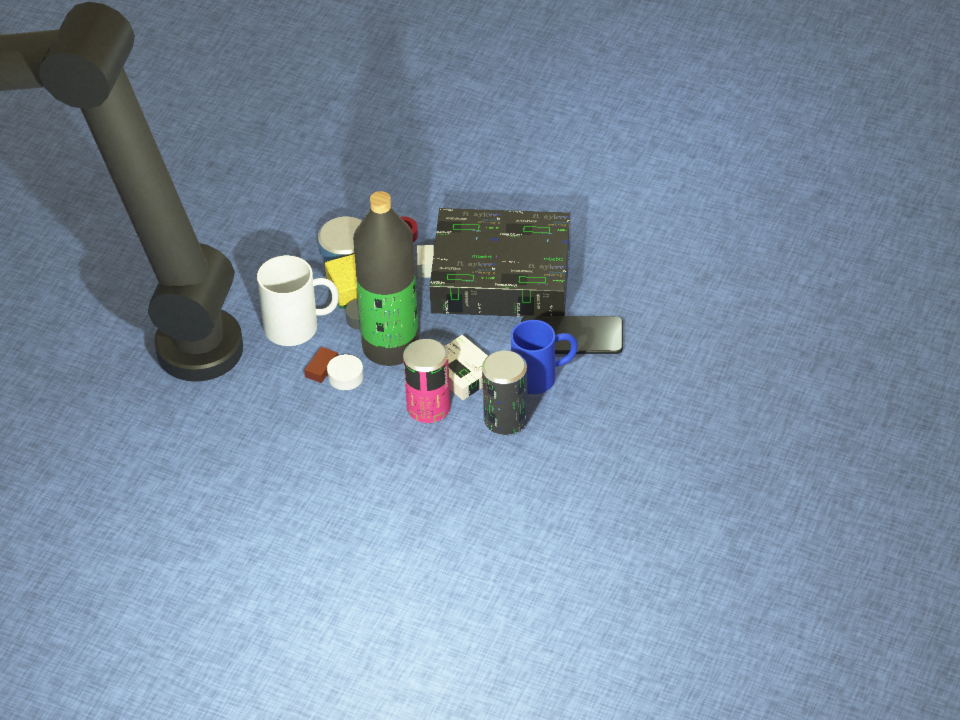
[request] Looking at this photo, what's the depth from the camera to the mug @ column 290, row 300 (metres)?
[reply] Roughly 4.24 meters from the viewpoint.
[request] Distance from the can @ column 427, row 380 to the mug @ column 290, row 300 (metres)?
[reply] approx 0.27 meters
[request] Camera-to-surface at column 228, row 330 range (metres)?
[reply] It's roughly 4.29 meters from the lens.
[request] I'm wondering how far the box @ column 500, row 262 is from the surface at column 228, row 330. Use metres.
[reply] Looks like 0.43 meters.
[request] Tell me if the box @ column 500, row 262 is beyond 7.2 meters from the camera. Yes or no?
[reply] No
